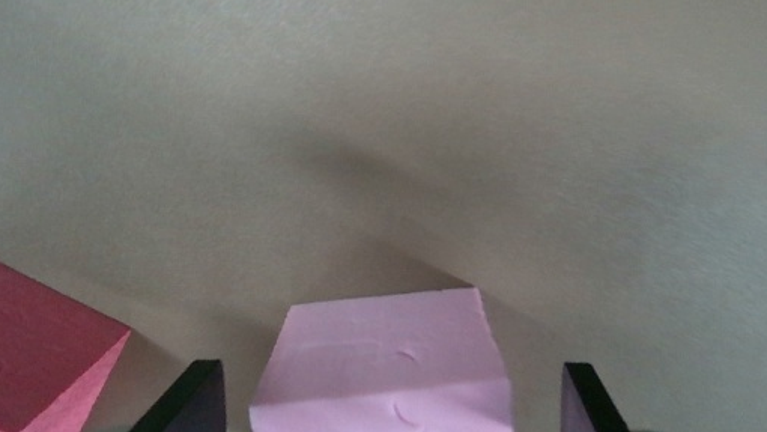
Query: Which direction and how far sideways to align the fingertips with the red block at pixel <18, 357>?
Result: Left by 10.4 cm.
